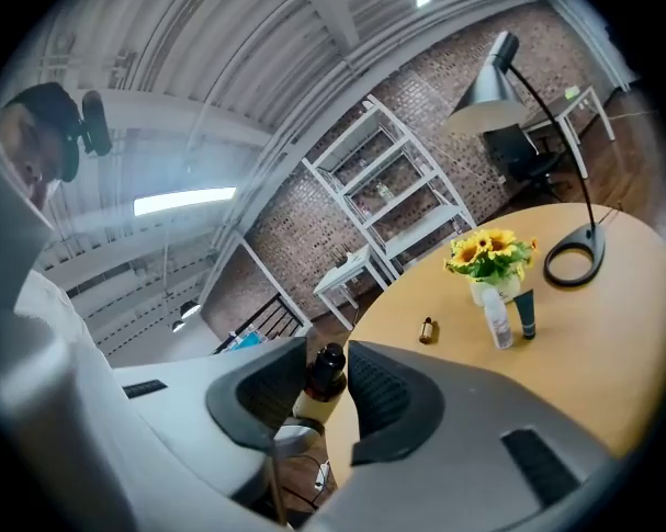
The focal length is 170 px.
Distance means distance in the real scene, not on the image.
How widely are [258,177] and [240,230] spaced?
4.836ft

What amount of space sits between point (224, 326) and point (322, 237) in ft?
16.803

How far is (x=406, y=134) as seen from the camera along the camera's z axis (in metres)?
1.216

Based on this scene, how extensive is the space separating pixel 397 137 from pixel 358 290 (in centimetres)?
234.8

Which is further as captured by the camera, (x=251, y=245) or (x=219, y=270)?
(x=219, y=270)

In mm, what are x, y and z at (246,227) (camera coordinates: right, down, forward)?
(-1810, -794, 3135)

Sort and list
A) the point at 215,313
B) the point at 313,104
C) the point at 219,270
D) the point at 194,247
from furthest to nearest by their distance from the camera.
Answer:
the point at 215,313 → the point at 219,270 → the point at 194,247 → the point at 313,104

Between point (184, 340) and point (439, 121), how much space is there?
7.339m

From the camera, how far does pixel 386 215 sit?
7.113ft

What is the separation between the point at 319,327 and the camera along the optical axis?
9.982 ft

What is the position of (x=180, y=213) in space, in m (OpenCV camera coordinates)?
(-2.387, -0.801, 1.925)

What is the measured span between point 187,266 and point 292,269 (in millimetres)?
2815

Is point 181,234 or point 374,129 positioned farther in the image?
point 181,234

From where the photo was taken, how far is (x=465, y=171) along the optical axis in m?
1.593

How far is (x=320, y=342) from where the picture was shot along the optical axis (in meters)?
2.524

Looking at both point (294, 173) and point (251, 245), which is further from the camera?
point (251, 245)

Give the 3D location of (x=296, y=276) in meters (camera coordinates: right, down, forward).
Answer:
(-0.705, 0.217, 3.167)

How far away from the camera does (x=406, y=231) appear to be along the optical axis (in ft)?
6.569

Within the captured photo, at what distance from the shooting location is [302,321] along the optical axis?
3477mm

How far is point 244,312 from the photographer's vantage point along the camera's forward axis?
4.397m

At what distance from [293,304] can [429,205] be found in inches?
117.13

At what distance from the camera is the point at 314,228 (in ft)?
8.644

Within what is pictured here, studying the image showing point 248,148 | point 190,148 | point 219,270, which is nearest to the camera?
point 190,148
